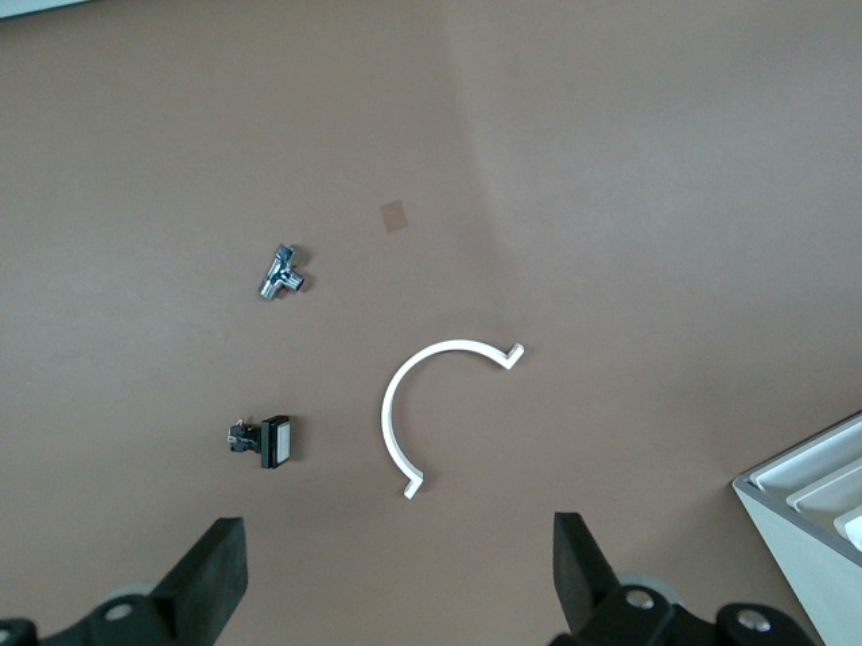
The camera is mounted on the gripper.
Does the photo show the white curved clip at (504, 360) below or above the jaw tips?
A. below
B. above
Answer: B
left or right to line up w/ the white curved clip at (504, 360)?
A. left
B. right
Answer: B
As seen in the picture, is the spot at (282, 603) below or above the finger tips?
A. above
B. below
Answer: B
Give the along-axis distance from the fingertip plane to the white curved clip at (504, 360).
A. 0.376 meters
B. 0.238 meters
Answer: A
